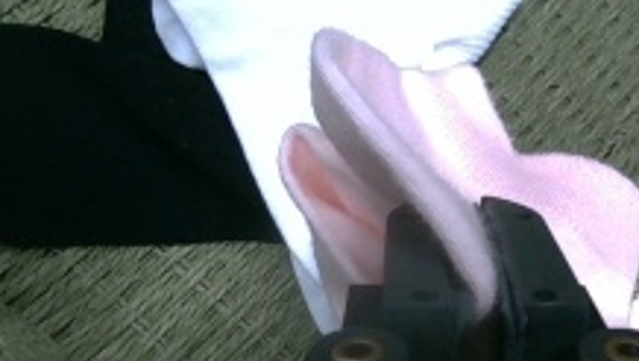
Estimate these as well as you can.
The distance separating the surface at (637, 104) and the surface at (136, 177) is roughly 232 mm.
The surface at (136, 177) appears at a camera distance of 248 mm.
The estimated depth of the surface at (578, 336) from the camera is 76 mm.
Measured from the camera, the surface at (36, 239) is 247 mm away.
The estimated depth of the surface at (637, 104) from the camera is 298 mm.
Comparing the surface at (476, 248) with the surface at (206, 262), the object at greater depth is the surface at (206, 262).
